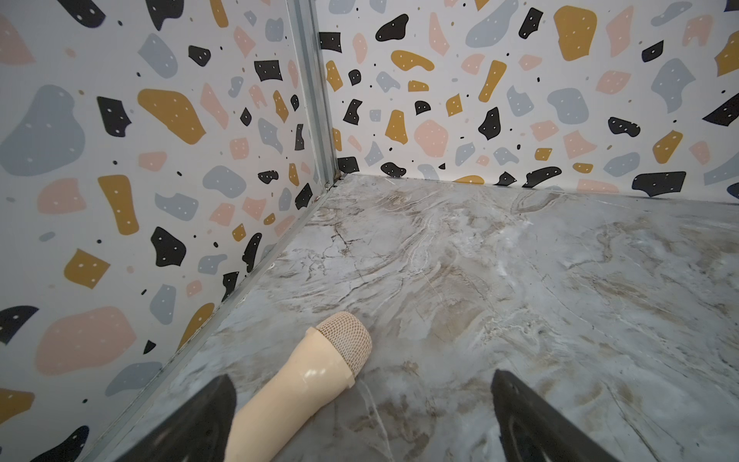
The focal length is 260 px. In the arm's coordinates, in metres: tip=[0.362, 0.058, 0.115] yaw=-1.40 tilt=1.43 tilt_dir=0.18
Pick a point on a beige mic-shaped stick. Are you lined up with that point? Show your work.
Beige mic-shaped stick: at (315, 380)
Spot straight below the gripper: below the picture
Offset right in the picture ~ -0.038 m
Offset up in the picture ~ 0.040 m
Picture right, in the arm's axes = (cos(yaw), sin(yaw)) = (cos(-1.40), sin(-1.40)) = (0.170, -0.985)
Picture up, in the arm's axes = (-sin(yaw), cos(yaw)) = (0.985, 0.170)
Move = offset right * picture right + offset up * picture up = -0.038 * (0.170, -0.985) + 0.040 * (0.985, 0.170) = (0.033, 0.044) m
New position = tip + move = (0.362, 0.058) + (0.033, 0.044) = (0.395, 0.102) m
Distance to move = sqrt(0.033**2 + 0.044**2) = 0.055 m
Lined up (within 0.02 m)? 0.055 >= 0.02, so no
